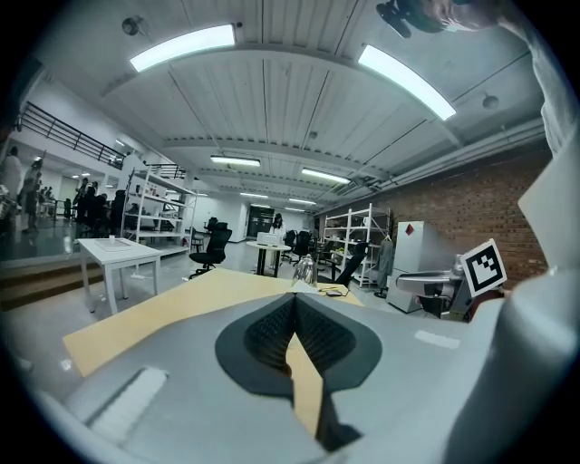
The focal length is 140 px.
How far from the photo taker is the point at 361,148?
2278mm

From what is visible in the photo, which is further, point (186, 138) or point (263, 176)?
point (263, 176)

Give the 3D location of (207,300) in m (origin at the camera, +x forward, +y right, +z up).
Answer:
(0.514, -0.383, -0.327)

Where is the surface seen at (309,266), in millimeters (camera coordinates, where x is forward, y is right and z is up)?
(773, 100, -227)

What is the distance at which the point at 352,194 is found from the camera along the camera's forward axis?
4.372 meters

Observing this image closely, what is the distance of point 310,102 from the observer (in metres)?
1.486

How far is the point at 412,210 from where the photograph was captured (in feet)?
7.677

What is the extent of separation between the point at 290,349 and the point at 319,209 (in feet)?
17.510

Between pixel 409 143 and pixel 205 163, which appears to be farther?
pixel 205 163

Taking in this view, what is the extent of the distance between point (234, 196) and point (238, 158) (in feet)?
8.947

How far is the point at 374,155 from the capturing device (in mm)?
2383

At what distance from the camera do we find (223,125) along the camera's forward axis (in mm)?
2019

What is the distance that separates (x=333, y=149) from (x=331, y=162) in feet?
0.978

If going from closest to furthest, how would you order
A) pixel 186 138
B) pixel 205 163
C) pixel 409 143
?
pixel 409 143 → pixel 186 138 → pixel 205 163

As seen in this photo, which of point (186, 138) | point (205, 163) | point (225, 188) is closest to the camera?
point (186, 138)

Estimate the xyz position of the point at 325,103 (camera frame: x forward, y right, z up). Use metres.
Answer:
(1.459, 0.457, 1.704)

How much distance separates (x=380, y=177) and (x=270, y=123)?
2.702m

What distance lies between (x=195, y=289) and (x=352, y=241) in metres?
3.823

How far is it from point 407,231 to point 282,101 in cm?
281.6

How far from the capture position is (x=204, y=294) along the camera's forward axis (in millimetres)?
552

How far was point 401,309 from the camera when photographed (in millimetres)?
1756

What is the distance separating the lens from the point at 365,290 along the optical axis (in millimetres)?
2698

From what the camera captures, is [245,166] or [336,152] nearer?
[336,152]
